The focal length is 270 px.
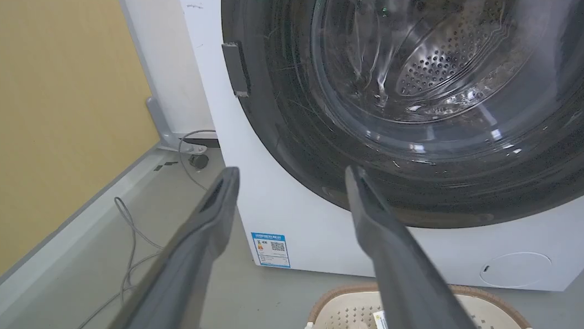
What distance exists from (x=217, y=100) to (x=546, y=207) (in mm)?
451

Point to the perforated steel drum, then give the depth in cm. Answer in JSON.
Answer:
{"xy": [445, 59], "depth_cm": 33.1}

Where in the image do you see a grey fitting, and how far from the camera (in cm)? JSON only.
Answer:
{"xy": [236, 69], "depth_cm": 29.7}

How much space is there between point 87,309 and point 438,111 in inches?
31.93

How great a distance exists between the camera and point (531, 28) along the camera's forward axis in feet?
0.94

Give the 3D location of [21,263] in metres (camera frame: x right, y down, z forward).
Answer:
(-0.660, 0.241, 0.639)

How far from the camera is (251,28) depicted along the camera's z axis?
0.927 feet

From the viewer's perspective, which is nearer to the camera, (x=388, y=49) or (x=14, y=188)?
(x=388, y=49)

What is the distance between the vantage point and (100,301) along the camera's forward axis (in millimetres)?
616

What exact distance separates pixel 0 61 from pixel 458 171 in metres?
0.91

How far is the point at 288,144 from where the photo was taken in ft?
1.18

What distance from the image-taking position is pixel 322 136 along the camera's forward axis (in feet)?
1.19

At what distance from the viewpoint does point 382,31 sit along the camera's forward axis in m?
0.32

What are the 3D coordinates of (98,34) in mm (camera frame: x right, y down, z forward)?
(-565, -379, 765)

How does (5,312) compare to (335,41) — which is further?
(5,312)

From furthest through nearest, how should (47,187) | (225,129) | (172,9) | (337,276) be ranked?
(172,9), (47,187), (337,276), (225,129)

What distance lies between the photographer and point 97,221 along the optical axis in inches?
32.99

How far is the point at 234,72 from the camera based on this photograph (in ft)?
0.99

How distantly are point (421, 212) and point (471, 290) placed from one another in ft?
0.46
